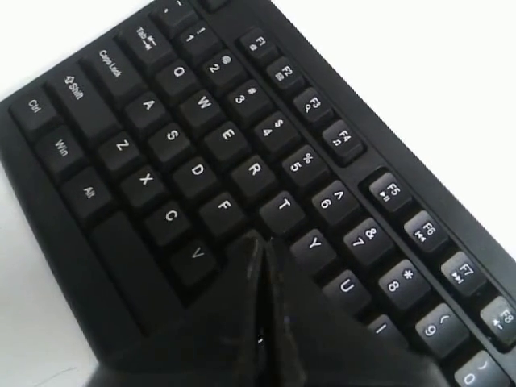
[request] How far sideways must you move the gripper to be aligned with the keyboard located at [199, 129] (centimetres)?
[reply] left 2.5 centimeters
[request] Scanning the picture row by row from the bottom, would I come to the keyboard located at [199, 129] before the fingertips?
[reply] no
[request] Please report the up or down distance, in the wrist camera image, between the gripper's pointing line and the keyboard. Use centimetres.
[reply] up 3.4 centimeters
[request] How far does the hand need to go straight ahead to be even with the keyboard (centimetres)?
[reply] about 6.3 centimeters
